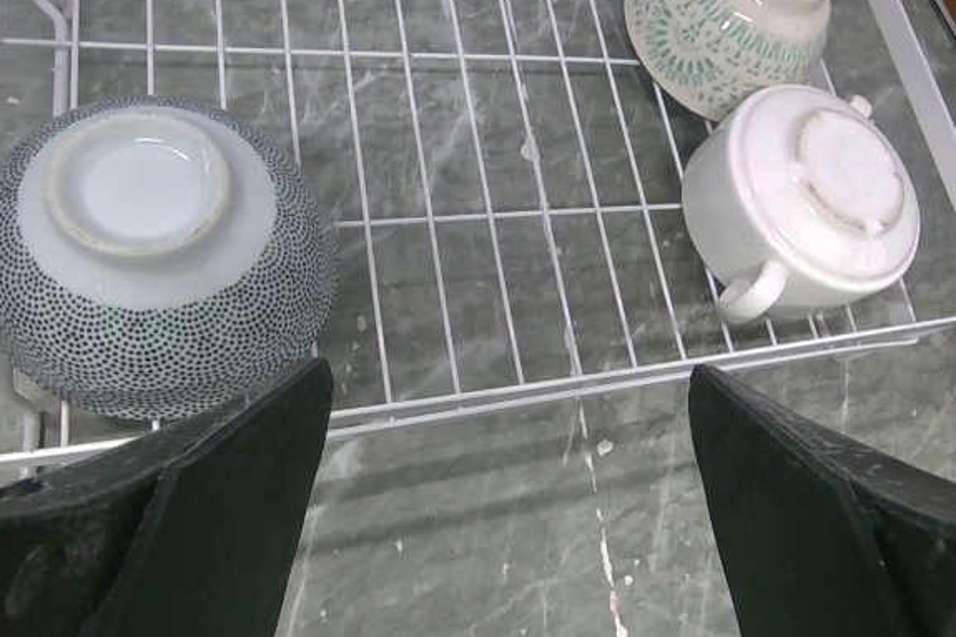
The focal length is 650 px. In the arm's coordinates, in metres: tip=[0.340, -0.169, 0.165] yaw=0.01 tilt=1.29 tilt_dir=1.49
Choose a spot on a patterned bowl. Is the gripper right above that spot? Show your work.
Patterned bowl: pixel (163, 260)
Where the gripper would land: (415, 471)
Offset right in the picture ≈ -0.092 m
Offset up in the picture ≈ 0.042 m
Picture right, in the arm's axes = (cos(yaw), sin(yaw)) = (cos(0.01), sin(0.01)) = (1.000, 0.010)
Picture up, in the arm's axes = (-sin(yaw), cos(yaw)) = (-0.010, 1.000)
Move = offset right × picture right + offset up × picture up = -0.092 × (1.000, 0.010) + 0.042 × (-0.010, 1.000) = (-0.092, 0.041) m
Target = tip + move = (0.340, -0.169) + (-0.092, 0.041) = (0.248, -0.128) m
Length of the move = √((-0.092)² + 0.041²) = 0.101 m
Lined up (within 0.02 m)? 0.101 ≥ 0.02, so no
